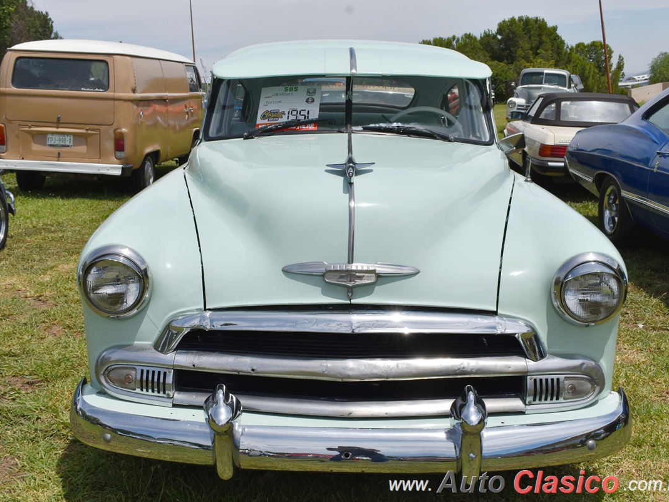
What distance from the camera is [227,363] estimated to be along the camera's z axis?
7.16ft

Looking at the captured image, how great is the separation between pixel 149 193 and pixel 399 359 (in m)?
1.50

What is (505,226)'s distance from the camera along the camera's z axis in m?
2.57

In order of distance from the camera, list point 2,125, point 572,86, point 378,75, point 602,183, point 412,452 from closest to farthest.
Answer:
point 412,452
point 378,75
point 602,183
point 2,125
point 572,86

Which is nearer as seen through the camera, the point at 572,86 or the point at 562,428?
the point at 562,428

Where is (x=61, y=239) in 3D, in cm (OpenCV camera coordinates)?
(-290, -13, 673)

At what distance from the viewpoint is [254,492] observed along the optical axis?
2.62m

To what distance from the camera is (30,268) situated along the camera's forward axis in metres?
5.65

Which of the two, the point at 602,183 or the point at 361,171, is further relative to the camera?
the point at 602,183

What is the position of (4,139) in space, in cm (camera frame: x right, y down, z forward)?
(-451, -152, 863)

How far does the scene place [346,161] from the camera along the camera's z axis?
8.98 feet

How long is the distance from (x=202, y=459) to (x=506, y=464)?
3.35 feet

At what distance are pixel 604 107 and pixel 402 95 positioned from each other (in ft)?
22.2

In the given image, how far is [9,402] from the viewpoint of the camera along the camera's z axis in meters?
3.33

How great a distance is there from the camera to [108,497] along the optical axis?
2.60m

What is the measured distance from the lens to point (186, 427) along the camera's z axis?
2140 mm

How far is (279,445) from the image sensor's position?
6.80 ft

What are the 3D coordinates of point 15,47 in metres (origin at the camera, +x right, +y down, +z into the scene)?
(-4.46, -2.85, 8.85)

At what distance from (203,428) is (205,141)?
1.85 m

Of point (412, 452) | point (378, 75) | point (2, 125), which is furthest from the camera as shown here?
point (2, 125)

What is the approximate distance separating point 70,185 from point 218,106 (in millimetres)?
7292

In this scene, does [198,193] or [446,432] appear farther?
[198,193]

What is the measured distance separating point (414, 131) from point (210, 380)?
69.6 inches
